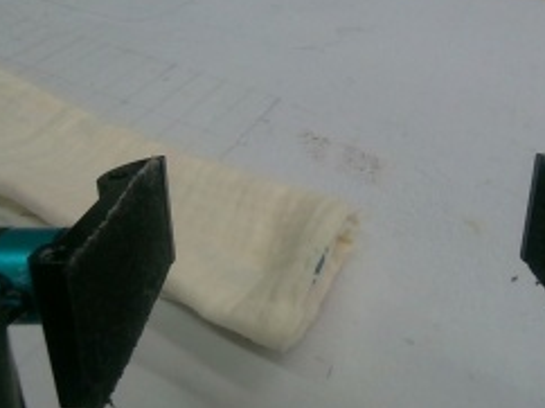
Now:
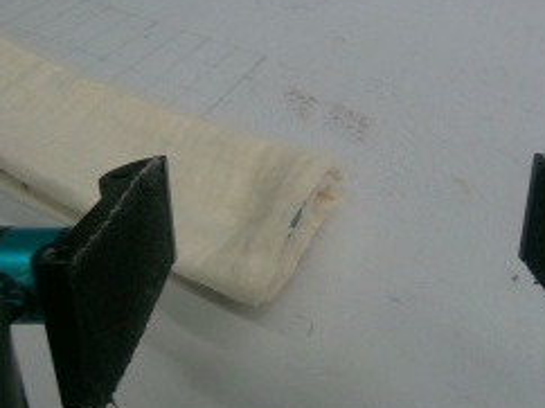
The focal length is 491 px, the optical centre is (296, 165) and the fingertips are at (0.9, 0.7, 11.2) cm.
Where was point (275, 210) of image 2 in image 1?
[300, 256]
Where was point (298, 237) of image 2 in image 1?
[321, 283]
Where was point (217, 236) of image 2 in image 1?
[244, 282]
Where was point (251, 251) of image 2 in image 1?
[278, 297]
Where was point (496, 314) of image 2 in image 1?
[509, 356]
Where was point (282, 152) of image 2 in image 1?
[303, 196]
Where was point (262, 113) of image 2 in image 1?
[278, 156]
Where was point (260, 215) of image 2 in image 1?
[284, 260]
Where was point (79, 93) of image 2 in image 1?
[105, 139]
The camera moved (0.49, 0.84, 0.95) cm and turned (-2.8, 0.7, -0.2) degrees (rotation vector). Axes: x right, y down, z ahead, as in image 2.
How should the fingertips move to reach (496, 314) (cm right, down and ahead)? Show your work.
Same point in image 1: (509, 356)
Lens distortion: small
Without the rotation = (509, 356) rotated by (2.8, -0.7, 0.2) degrees = (498, 329)
Parallax in y = 329 - 314 = 15 px
Pixels from centre = 329 - 165 = 164 px
Depth = (focal length × move down - pixels from centre × move ahead) / parallax = (491 × 0.84 - 164 × 0.95) / 15 = (412.44 - 155.8) / 15 = 256.64 / 15 = 17.1 cm
Right of the camera = (x - centre x) × depth / focal length = (496 - 296) × 17.1 / 491 = 7.0 cm
Down from the camera = (y - centre y) × depth / focal length = (314 - 165) × 17.1 / 491 = 5.2 cm
From the fingertips = (right, down, depth) - fingertips = (7.0, 5.2, 17.1) - (0.9, 0.7, 11.2) = (6.1, 4.5, 5.9) cm
Would the fingertips close on that exact spot? no
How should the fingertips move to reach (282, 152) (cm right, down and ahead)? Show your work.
Same point in image 1: (303, 196)
Lens distortion: small
Without the rotation = (303, 196) rotated by (2.8, -0.7, 0.2) degrees = (297, 172)
Parallax in y = 172 - 152 = 20 px
Pixels from centre = 172 - 165 = 7 px
Depth = (focal length × move down - pixels from centre × move ahead) / parallax = (491 × 0.84 - 7 × 0.95) / 20 = (412.44 - 6.65) / 20 = 405.79 / 20 = 20.3 cm
Right of the camera = (x - centre x) × depth / focal length = (282 - 296) × 20.3 / 491 = -0.6 cm
Down from the camera = (y - centre y) × depth / focal length = (152 - 165) × 20.3 / 491 = -0.5 cm
From the fingertips = (right, down, depth) - fingertips = (-0.6, -0.5, 20.3) - (0.9, 0.7, 11.2) = (-1.5, -1.2, 9.1) cm
Would the fingertips close on that exact spot? no
